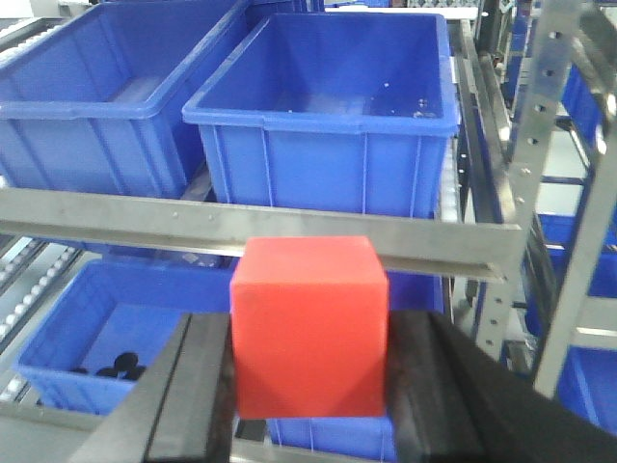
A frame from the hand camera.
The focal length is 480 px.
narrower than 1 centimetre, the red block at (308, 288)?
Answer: No.
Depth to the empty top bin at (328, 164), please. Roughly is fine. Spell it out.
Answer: Sixty-six centimetres.
